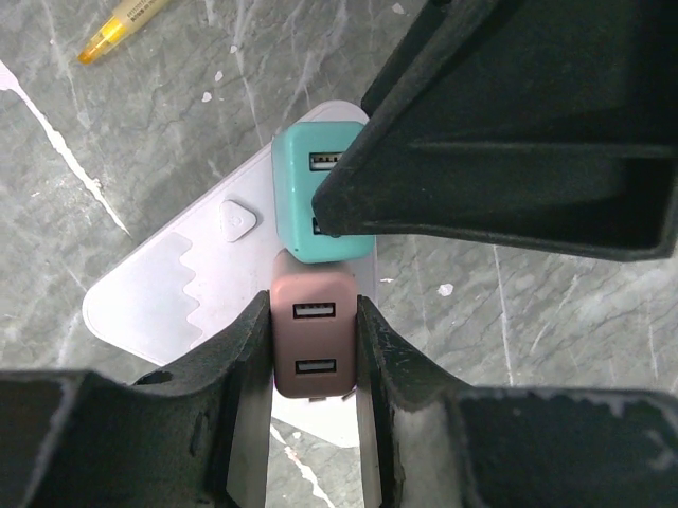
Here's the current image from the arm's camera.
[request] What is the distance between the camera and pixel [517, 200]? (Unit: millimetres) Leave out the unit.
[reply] 95
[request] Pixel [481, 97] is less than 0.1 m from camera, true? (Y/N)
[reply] Y.
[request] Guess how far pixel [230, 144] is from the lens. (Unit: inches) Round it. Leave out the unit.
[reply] 8
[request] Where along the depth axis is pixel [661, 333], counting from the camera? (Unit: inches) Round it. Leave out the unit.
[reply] 8
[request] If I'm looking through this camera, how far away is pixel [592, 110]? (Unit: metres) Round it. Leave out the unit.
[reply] 0.08
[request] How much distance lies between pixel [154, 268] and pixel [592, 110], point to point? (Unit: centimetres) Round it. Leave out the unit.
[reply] 14
